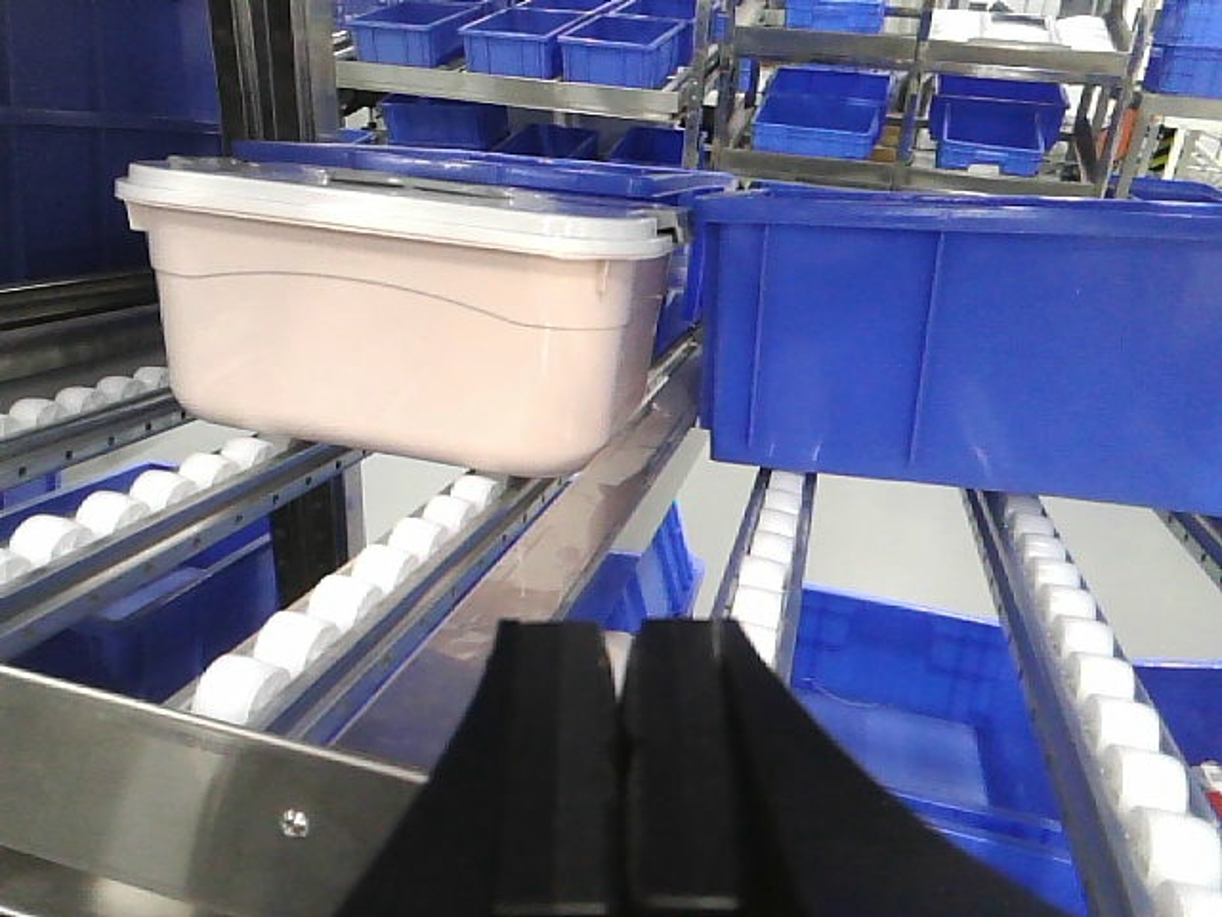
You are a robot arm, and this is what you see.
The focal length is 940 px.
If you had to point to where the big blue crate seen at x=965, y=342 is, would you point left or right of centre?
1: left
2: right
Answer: 2
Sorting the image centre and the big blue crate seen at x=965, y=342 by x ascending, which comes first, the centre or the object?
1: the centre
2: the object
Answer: 1
